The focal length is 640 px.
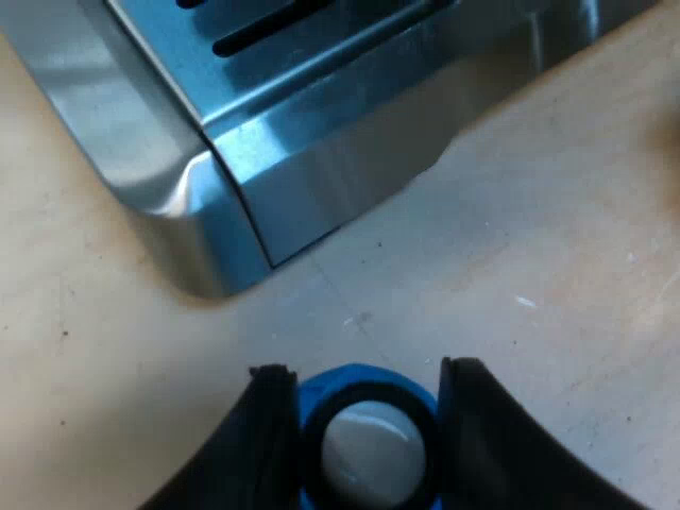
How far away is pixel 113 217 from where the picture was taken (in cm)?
19.2

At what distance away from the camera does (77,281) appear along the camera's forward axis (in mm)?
185

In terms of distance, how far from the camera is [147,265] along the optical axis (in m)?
0.188

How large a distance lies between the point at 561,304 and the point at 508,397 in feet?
0.340

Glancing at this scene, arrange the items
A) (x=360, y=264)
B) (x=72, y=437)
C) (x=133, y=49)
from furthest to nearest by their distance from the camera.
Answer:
1. (x=360, y=264)
2. (x=72, y=437)
3. (x=133, y=49)

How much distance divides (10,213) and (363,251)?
0.343ft

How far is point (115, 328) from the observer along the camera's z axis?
0.182m

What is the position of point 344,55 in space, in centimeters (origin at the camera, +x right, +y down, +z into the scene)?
(-0.1, -5.0, 15.0)

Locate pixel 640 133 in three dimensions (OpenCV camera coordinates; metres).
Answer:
(0.097, -0.046, 0.215)

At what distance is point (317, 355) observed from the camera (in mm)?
183

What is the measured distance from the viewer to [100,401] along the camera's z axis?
0.175m

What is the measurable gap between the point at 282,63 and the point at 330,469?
0.090 meters

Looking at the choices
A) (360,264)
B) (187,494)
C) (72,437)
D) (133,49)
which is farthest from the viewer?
(360,264)

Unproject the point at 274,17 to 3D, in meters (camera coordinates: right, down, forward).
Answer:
(-0.017, -0.060, 0.153)

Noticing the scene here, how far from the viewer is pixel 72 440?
0.562 feet

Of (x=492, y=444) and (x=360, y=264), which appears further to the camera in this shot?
(x=360, y=264)

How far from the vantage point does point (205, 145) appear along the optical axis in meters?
0.139

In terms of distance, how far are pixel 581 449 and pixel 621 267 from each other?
0.189 feet

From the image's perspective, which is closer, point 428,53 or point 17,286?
point 428,53

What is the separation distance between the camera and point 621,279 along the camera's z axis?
19.8 centimetres

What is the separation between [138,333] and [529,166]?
13.1 cm

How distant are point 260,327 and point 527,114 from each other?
11.3cm
